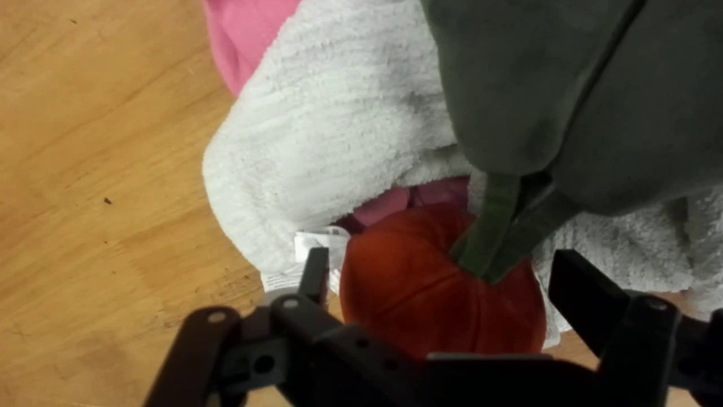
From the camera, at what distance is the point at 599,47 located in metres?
0.095

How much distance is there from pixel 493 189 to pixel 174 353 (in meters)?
0.095

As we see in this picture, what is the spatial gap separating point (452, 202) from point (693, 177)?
92 mm

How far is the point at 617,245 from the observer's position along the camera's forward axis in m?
0.165

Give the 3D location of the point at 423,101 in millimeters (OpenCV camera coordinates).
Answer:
(22, -37, 148)

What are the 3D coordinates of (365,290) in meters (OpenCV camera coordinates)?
(0.001, 0.029, 0.142)

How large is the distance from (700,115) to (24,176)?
1.037 ft

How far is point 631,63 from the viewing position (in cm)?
9.4

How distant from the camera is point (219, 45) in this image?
0.163 metres

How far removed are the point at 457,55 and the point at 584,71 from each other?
32 millimetres

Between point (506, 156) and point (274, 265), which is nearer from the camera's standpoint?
point (506, 156)

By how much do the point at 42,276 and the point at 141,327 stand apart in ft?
0.242

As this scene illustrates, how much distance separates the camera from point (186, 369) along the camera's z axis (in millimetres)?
89

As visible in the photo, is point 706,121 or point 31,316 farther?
point 31,316

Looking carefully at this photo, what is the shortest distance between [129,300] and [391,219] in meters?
0.197

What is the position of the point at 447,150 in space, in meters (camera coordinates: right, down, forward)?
(0.035, -0.023, 0.171)

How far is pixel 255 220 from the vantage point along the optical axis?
0.591 feet

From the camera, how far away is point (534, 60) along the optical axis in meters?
0.099

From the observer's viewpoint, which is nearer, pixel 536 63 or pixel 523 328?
pixel 536 63

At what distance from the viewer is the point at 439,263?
140 mm

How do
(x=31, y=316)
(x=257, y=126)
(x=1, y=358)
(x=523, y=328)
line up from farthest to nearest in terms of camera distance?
(x=1, y=358) → (x=31, y=316) → (x=257, y=126) → (x=523, y=328)

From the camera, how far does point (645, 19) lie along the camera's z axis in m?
0.090

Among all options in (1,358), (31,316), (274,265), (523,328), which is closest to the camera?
(523,328)
